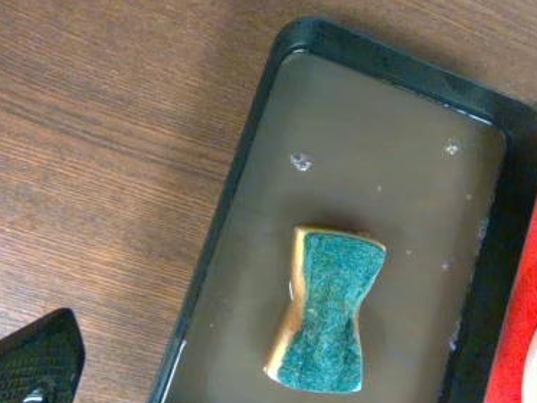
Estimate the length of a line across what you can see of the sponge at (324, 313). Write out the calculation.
Physical span ~ 9.5 cm
Endpoints: (310, 390), (339, 231)
Span in the image = sqrt((339 - 310)**2 + (390 - 231)**2) = 162 px
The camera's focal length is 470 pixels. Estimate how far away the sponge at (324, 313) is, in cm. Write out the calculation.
Distance from the camera = focal length * physical span / span in the image = 470 * 9.5 / 162 = 27.6 cm
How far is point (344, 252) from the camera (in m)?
0.288
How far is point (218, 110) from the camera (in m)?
0.302
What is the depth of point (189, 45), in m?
0.303
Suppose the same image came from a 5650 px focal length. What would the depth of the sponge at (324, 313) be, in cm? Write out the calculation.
Distance from the camera = focal length * physical span / span in the image = 5650 * 9.5 / 162 = 331.3 cm
